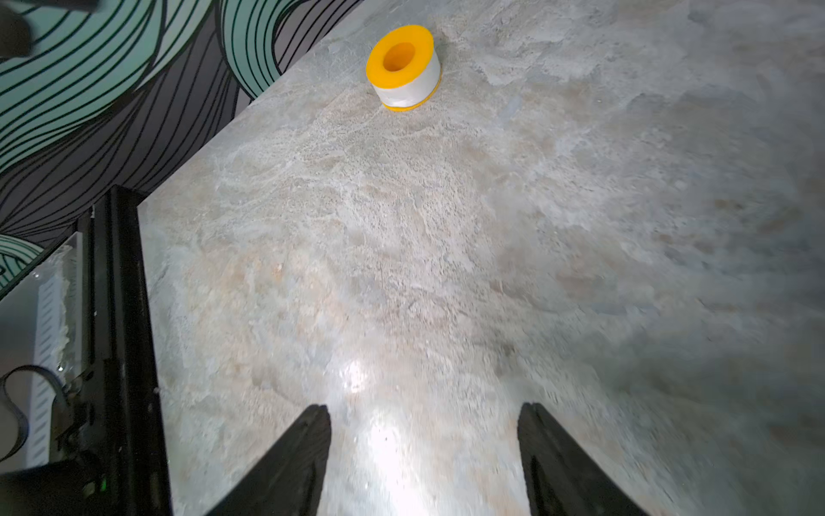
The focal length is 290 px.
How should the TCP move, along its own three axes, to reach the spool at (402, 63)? 1.6 centimeters left; 11.3 centimeters up; 21.5 centimeters forward
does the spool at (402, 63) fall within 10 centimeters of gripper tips No
